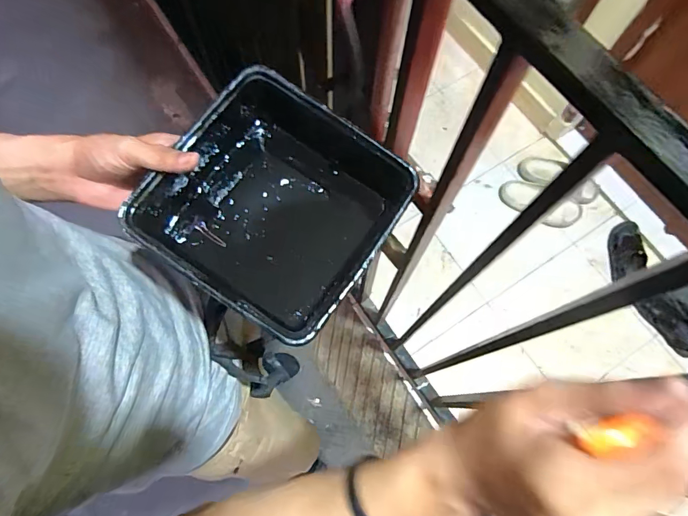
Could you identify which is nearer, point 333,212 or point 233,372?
point 333,212

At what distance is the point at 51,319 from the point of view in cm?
28.8

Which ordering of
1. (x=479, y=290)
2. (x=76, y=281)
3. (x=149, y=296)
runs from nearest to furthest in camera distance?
1. (x=76, y=281)
2. (x=149, y=296)
3. (x=479, y=290)

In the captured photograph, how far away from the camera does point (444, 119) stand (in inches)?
69.10

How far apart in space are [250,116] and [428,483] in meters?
0.37

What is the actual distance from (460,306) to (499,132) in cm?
72.4

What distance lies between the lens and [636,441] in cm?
18.7

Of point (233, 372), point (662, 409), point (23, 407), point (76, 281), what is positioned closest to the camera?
point (662, 409)

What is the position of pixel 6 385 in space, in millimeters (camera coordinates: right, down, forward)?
(-181, 68, 231)

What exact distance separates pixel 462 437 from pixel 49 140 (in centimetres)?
41.8

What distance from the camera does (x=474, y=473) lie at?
0.24 metres

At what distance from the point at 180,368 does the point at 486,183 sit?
1.50 meters

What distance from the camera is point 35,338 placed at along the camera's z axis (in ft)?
0.87

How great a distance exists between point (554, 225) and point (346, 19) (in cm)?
145.6

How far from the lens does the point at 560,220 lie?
160.0 cm

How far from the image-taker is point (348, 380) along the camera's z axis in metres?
1.48

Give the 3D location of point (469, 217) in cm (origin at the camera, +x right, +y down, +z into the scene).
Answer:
(50.1, -16.2, 172.6)

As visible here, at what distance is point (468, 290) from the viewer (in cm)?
154.4

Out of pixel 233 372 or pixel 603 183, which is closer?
pixel 233 372

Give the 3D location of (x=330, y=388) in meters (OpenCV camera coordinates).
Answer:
(-0.046, 0.451, 1.487)

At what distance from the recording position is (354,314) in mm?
1487

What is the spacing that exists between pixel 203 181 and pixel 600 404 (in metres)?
0.38

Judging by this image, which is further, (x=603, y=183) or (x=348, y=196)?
(x=603, y=183)
